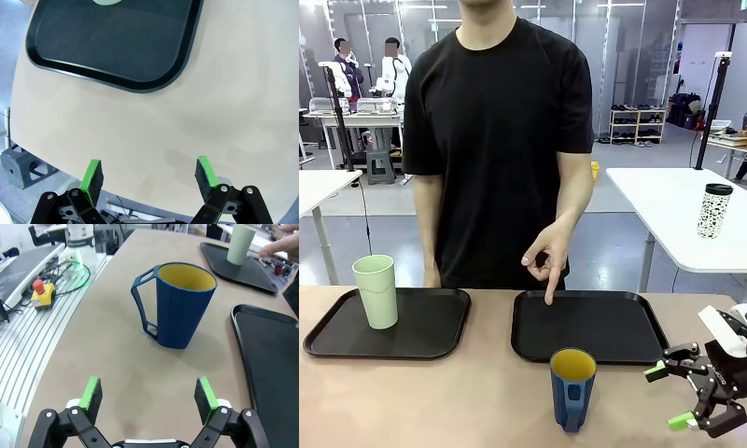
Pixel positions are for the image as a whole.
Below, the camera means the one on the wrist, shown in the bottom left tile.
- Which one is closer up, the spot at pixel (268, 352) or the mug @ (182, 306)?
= mug @ (182, 306)
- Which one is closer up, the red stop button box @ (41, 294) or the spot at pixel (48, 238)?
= red stop button box @ (41, 294)
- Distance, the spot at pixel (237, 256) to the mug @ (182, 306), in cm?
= 50.1
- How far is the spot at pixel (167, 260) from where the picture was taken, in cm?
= 49.4
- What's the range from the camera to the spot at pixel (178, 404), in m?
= 0.212
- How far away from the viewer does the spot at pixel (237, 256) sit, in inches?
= 20.0
